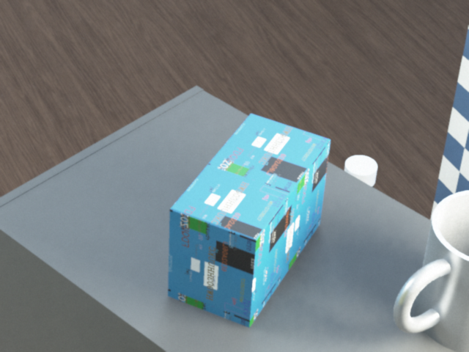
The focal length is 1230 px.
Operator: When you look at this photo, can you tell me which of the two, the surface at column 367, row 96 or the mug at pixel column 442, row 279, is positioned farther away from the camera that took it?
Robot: the surface at column 367, row 96
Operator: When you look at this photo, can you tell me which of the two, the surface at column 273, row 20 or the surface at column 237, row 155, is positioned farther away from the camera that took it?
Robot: the surface at column 273, row 20
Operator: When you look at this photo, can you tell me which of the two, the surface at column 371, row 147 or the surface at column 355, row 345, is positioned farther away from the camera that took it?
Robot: the surface at column 371, row 147
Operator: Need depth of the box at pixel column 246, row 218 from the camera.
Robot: 75.9 cm
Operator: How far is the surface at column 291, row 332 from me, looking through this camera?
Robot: 79.1 cm
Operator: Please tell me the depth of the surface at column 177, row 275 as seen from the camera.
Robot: 79.5 cm
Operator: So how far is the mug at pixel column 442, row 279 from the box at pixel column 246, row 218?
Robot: 12.7 cm
